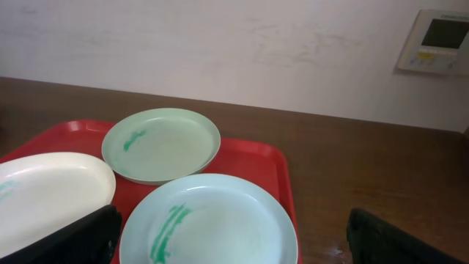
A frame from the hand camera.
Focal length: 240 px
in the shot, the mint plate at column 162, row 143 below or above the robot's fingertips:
above
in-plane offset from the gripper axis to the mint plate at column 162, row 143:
125 mm left, 121 mm down
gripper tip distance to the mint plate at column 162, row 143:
344 mm
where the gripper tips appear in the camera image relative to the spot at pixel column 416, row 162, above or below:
below
